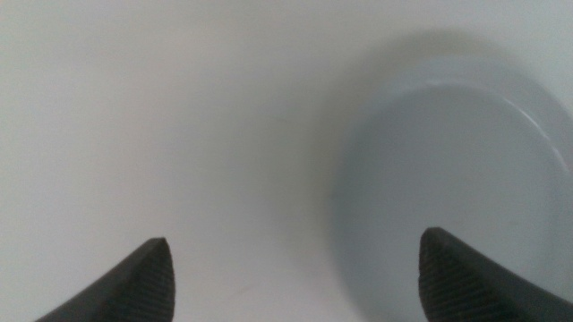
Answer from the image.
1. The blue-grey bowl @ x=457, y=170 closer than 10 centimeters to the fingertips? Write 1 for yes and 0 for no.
0
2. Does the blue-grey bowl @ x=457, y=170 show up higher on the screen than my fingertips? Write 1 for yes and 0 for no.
1
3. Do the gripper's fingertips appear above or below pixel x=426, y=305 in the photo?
above
